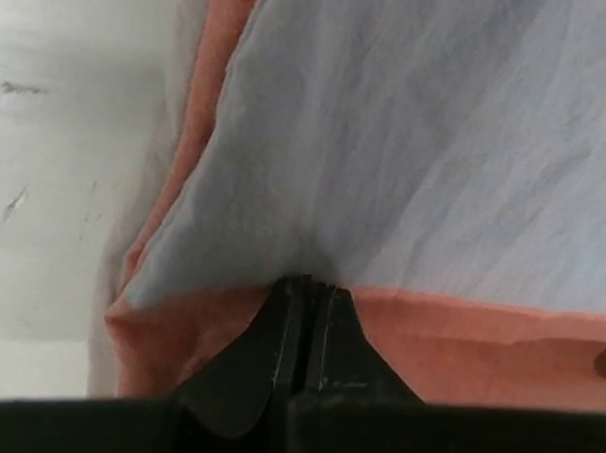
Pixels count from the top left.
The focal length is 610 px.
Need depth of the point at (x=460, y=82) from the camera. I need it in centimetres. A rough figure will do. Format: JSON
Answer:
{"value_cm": 12}
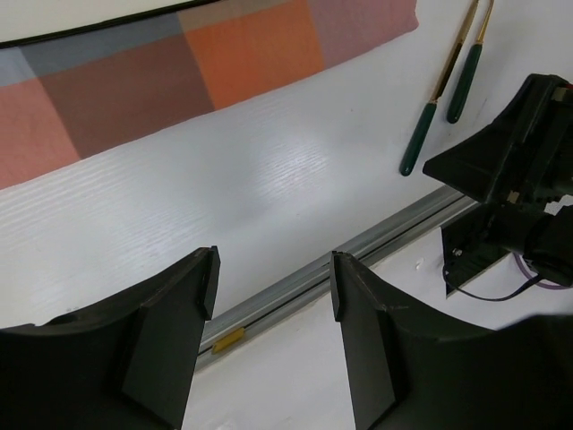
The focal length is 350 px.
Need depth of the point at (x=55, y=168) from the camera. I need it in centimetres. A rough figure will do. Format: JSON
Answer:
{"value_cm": 25}
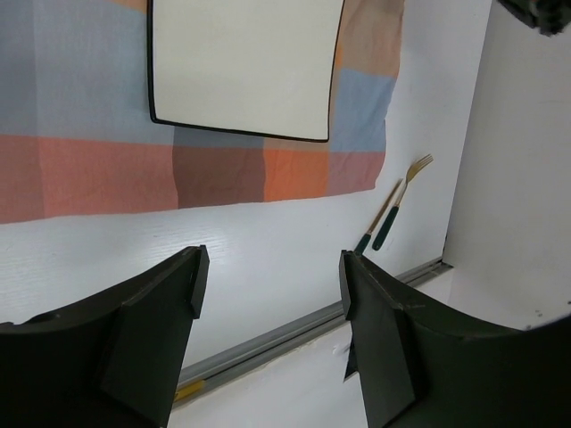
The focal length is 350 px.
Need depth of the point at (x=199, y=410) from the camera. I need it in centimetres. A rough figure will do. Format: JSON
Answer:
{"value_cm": 42}
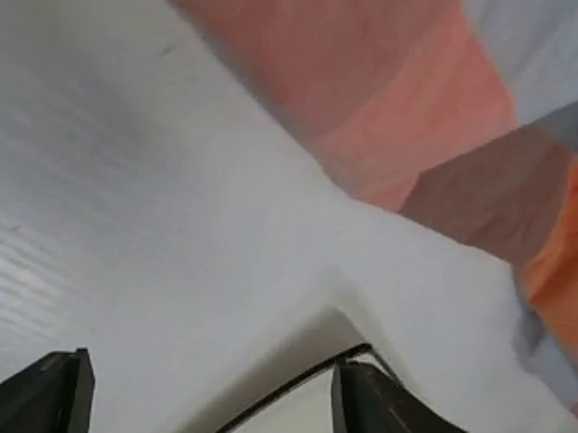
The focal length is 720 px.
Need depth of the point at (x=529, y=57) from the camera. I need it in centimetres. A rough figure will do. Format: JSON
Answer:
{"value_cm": 23}
